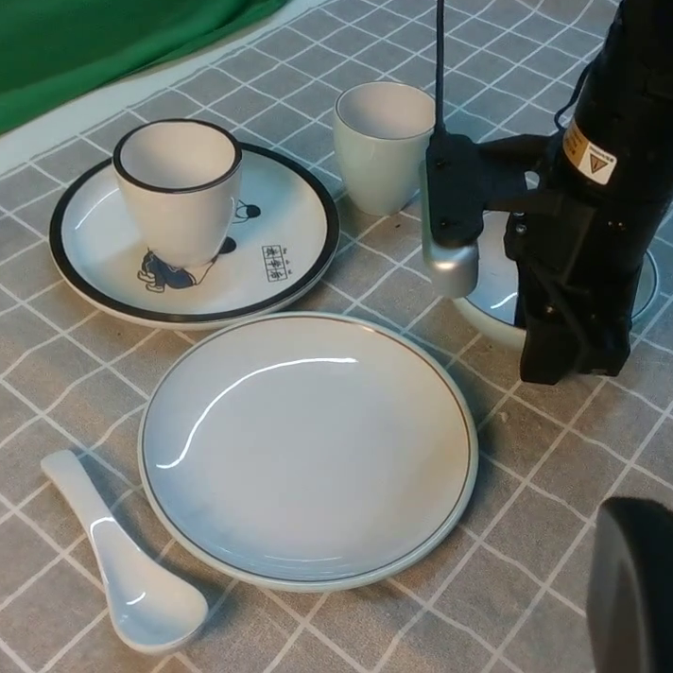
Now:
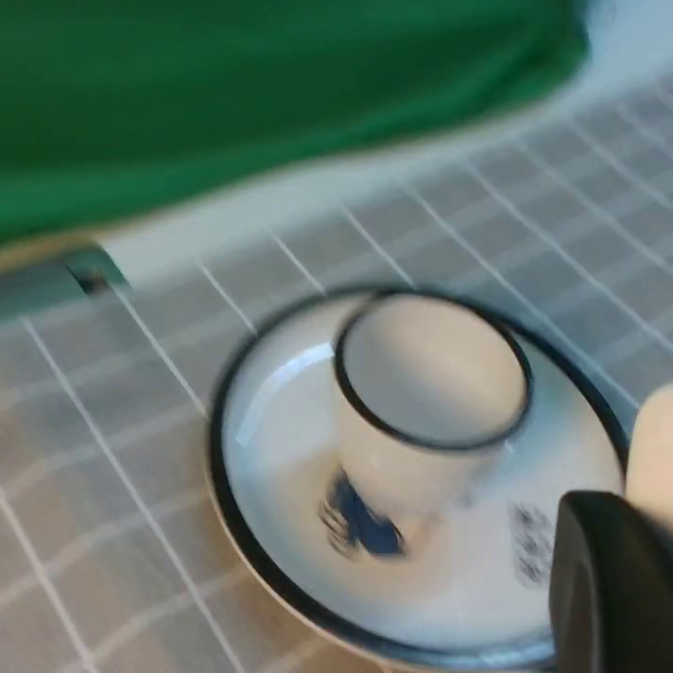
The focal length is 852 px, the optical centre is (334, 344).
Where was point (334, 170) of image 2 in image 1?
[116, 88]
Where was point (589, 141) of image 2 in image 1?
[303, 35]
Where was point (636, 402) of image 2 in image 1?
[340, 177]
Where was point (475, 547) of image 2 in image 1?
[243, 274]
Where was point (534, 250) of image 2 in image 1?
[270, 109]
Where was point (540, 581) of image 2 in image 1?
[282, 277]
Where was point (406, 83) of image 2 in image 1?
[158, 20]
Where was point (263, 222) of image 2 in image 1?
[69, 129]
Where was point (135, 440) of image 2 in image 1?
[3, 263]
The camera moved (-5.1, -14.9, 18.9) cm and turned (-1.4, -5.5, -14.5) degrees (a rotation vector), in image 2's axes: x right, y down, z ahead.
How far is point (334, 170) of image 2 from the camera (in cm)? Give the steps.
Same point in image 1: (116, 88)
Lens distortion: small
Without the rotation = (116, 88) rotated by (1.4, 5.5, 14.5) degrees = (272, 34)
Disparity in y = 34 − 170 = -136 px
Pixels from centre = 34 − 344 = -310 px
Depth = (focal length × move down − pixels from centre × move ahead) ÷ disparity = (852 × (-14.9) − (-310) × 18.9) ÷ (-136) = (-12694.8 − (-5859)) ÷ (-136) = -6835.8 ÷ (-136) = 50.3 cm
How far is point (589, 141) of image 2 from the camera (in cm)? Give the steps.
Same point in image 1: (303, 35)
Lens distortion: small
Without the rotation = (303, 35) rotated by (1.4, 5.5, 14.5) degrees = (466, 22)
Disparity in x = 466 − 589 = -123 px
Pixels from centre = 466 − 334 = 132 px
Depth = (focal length × move right − pixels from centre × move ahead) ÷ disparity = (852 × (-5.1) − 132 × 18.9) ÷ (-123) = (-4345.2 − 2494.8) ÷ (-123) = -6840 ÷ (-123) = 55.6 cm
